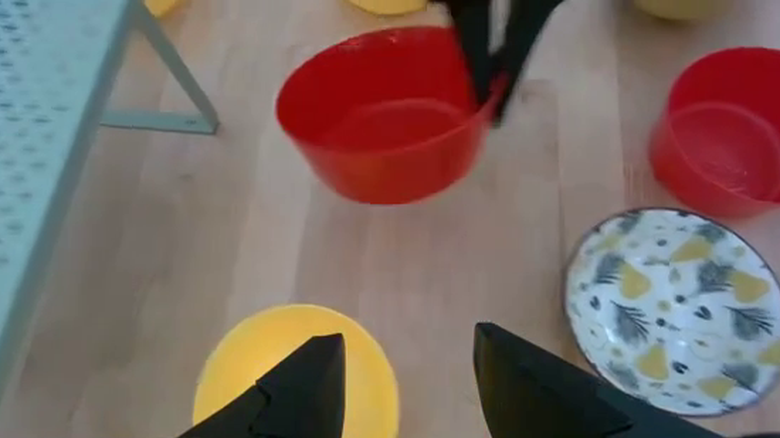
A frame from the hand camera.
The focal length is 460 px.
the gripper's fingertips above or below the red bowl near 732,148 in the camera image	below
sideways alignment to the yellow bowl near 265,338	7 cm to the left
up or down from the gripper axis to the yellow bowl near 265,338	down
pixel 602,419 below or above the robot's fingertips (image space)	below
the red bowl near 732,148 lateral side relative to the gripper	right
